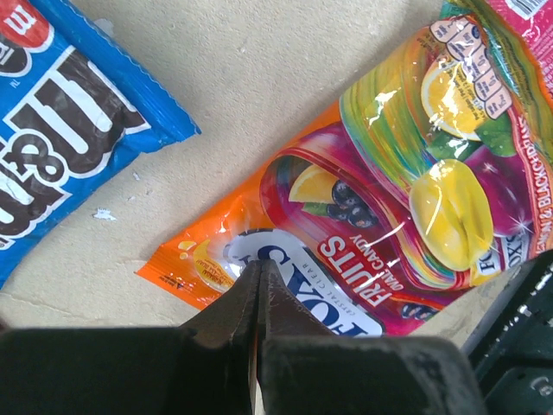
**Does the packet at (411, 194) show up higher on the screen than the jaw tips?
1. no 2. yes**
2. yes

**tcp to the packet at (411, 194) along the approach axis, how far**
0.4 inches

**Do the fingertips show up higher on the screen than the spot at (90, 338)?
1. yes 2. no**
1. yes

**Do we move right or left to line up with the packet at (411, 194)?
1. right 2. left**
1. right

